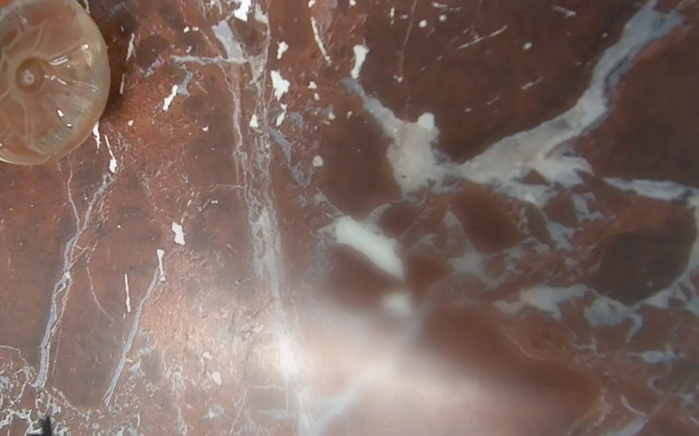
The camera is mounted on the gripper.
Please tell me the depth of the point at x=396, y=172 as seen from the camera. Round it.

The camera is 16 cm from the point at x=396, y=172.

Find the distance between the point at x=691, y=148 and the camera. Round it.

Roughly 15 cm from the viewpoint.

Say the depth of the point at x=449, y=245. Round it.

Close to 16 cm.

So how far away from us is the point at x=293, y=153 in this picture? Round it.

Somewhere near 16 cm.

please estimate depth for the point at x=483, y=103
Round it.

Approximately 15 cm.

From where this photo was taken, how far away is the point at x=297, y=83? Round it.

The camera is 16 cm from the point at x=297, y=83.

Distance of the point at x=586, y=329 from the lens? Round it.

I'd estimate 16 cm.

